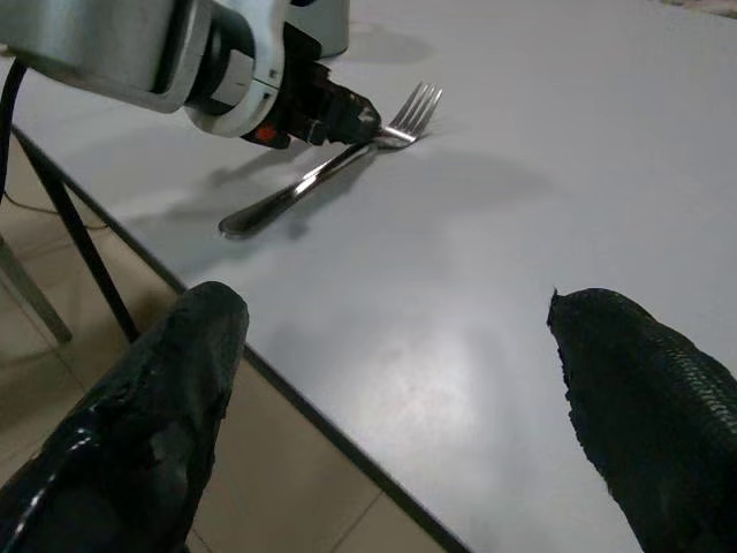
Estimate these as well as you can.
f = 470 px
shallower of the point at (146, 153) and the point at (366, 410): The point at (366, 410)
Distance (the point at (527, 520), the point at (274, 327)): 13 cm
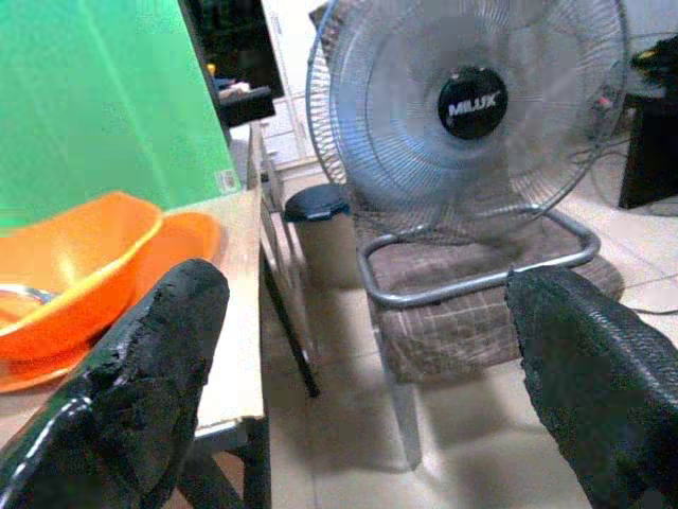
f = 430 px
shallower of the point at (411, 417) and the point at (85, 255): The point at (85, 255)
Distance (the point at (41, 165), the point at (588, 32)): 66 cm
